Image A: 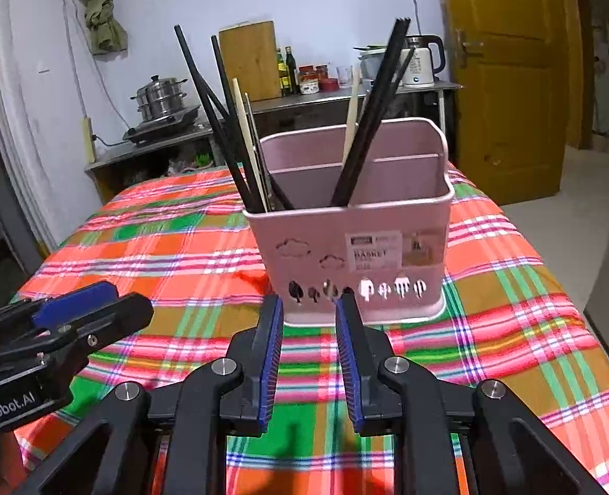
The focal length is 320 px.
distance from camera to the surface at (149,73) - 149 cm.
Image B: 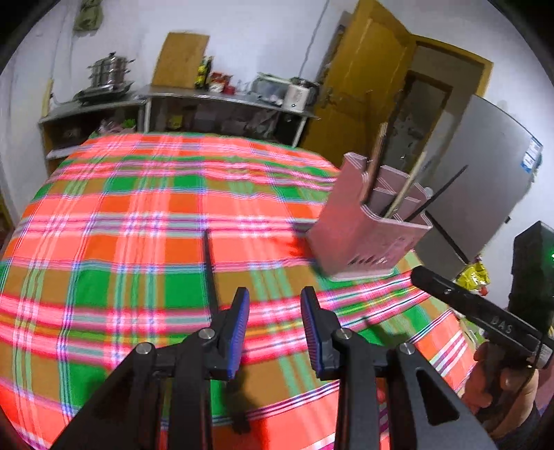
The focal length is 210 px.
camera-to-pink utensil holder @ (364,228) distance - 22 cm.
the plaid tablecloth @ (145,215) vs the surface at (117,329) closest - The surface at (117,329).
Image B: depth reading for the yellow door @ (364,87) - 128 cm.
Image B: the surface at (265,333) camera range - 19 cm.
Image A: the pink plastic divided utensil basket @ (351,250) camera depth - 22 cm.
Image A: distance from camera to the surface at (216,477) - 5 cm.
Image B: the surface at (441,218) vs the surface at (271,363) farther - The surface at (441,218).
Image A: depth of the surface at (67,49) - 102 cm.
